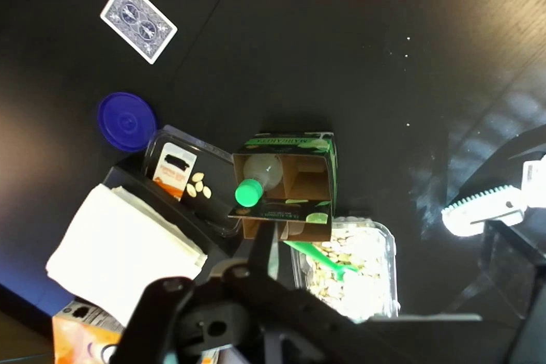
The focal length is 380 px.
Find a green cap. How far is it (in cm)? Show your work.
Position in the image: (251, 189)
Opposite edges: (241, 204), (256, 181)
Span in pixels = sqrt((256 - 241)^2 + (204 - 181)^2) = 27 px
Physical span ≈ 3.0 cm
Distance = focal length * physical span / span in pixels = 380 * 3.0 / 27 = 42.2 cm
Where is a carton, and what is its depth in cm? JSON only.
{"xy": [297, 205], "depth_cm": 43.9}
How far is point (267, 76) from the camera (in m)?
0.52
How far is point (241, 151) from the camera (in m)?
0.45
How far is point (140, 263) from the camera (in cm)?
54.3
